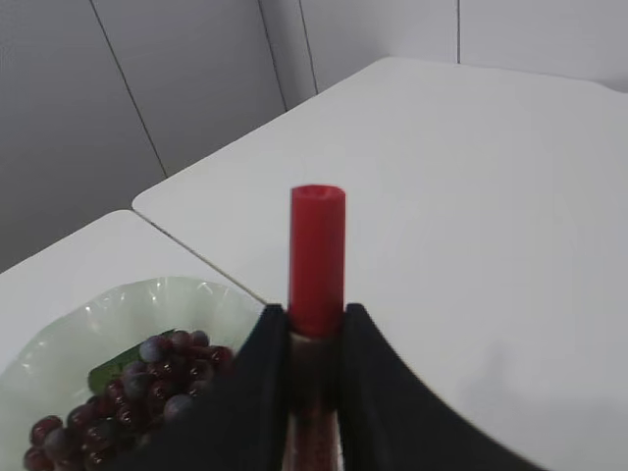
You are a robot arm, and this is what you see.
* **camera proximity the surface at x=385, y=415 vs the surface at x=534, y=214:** The surface at x=385, y=415.
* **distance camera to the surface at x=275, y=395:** 8.4 cm.
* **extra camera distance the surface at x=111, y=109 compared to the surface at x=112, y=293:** 60.0 cm.
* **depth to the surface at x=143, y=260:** 59.4 cm.
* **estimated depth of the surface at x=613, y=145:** 59.0 cm.
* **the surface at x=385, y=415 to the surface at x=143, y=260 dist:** 56.7 cm.
